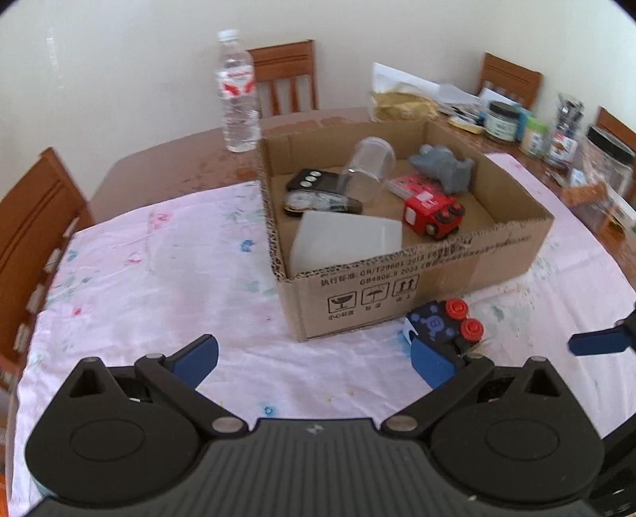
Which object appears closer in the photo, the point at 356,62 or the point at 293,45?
the point at 293,45

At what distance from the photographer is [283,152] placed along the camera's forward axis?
0.36 m

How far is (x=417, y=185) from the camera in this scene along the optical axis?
0.32 meters

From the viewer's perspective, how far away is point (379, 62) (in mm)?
1086

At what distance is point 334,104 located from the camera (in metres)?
1.20

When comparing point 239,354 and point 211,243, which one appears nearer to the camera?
point 239,354

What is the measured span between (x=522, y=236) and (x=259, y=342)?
23.4 centimetres

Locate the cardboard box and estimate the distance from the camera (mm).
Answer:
(398, 290), 207 mm

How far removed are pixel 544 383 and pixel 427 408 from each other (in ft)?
0.15

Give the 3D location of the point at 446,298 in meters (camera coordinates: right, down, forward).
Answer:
(0.112, 0.026, 0.235)

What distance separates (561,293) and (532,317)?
61 millimetres

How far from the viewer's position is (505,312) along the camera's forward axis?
229 mm

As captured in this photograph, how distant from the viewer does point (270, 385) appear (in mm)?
205

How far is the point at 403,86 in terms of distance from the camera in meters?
0.47

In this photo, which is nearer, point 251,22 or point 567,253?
point 567,253

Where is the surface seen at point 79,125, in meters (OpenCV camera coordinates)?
(-1.057, -0.635, 0.896)

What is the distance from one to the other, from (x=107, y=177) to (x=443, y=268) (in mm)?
639

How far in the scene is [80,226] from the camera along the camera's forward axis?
1.250 ft
